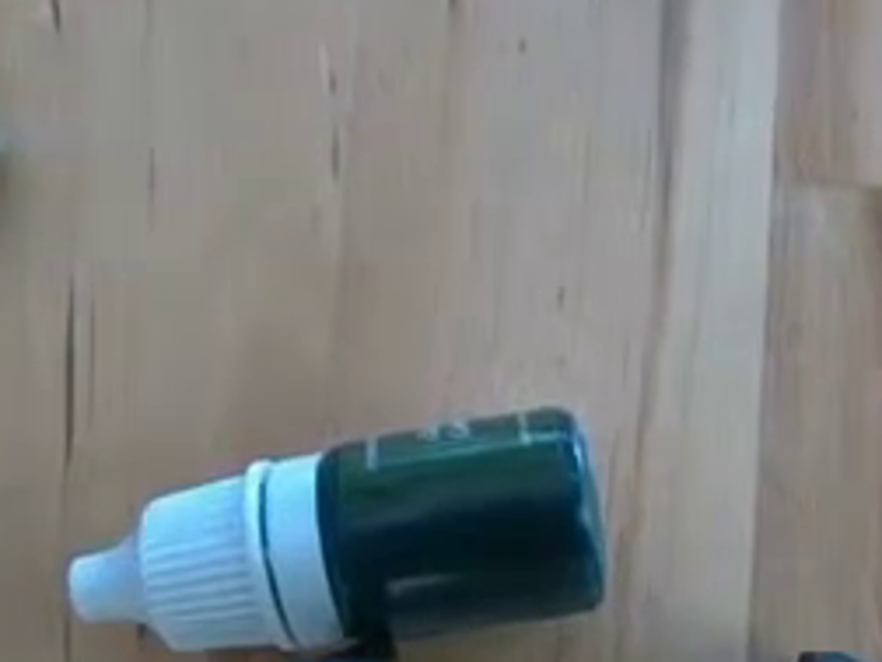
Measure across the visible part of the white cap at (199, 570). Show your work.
True size ≈ 1.5 cm
Opposite edges: (188, 491), (211, 650)
Size in pixels = √((211 - 188)² + (650 - 491)²) = 161 px
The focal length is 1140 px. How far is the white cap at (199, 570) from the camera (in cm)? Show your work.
Depth = focal length × true size / size in pixels = 1140 × 1.5 / 161 = 10.6 cm
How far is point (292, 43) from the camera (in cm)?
12.3
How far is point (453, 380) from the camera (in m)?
0.118
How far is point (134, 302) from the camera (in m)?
0.121
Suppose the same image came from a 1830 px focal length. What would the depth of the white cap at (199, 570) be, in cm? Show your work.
Depth = focal length × true size / size in pixels = 1830 × 1.5 / 161 = 17.0 cm
